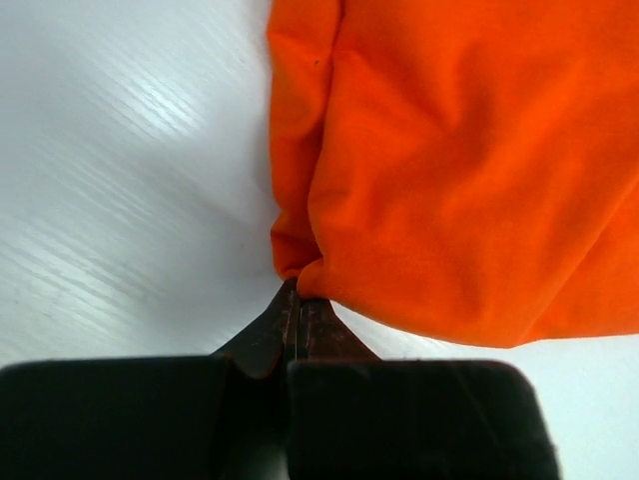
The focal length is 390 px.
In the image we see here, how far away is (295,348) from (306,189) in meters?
0.074

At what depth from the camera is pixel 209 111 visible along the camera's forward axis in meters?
0.137

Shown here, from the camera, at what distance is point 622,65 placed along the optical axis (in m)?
0.147

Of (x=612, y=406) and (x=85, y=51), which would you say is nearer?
(x=85, y=51)

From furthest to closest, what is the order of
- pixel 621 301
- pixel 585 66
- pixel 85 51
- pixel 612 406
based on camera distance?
pixel 612 406 → pixel 621 301 → pixel 585 66 → pixel 85 51

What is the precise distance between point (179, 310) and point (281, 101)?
0.284ft

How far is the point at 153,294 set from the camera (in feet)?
0.479

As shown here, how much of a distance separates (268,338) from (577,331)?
17.1 centimetres

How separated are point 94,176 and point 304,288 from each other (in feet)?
0.267

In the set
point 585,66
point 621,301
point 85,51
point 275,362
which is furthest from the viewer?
point 621,301

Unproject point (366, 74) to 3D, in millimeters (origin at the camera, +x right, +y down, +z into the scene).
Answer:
(16, -61, 138)

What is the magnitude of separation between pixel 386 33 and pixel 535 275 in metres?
0.106

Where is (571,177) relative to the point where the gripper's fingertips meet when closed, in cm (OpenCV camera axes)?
(10.5, -4.3, 0.4)

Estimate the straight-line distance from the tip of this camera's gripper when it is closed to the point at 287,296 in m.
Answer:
0.027

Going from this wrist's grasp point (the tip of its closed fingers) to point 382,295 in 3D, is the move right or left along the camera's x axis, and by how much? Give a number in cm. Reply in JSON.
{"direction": "right", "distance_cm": 2.7}

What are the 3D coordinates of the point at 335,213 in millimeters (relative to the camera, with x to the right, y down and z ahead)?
(5, -11, 138)

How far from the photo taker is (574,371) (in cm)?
21.0

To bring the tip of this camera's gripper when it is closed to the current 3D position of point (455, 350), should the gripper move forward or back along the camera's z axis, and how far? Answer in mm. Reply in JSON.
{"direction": "forward", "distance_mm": 37}

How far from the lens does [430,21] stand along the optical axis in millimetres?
131

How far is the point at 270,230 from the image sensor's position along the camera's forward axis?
0.151 m

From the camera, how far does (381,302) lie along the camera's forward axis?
0.439 ft

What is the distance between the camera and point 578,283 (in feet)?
0.586

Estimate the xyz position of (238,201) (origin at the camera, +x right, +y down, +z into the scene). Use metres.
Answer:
(-0.031, -0.017, 0.146)

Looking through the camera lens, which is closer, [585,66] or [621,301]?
[585,66]

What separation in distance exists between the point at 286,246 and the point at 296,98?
0.176 feet

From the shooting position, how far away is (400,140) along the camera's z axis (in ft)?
0.469

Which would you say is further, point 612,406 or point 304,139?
point 612,406
